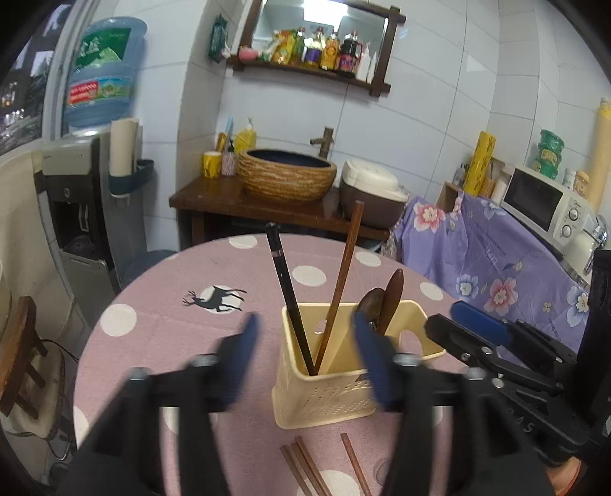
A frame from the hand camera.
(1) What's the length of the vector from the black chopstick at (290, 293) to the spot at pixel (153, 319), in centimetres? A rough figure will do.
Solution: 27 cm
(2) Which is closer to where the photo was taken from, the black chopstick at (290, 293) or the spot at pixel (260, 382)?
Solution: The black chopstick at (290, 293)
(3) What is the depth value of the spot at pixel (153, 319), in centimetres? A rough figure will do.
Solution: 30 cm
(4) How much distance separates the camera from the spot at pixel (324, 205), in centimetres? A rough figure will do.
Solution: 87 cm
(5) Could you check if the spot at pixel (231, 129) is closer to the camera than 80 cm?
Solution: No
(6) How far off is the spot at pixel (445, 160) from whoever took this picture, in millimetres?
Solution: 1077 mm
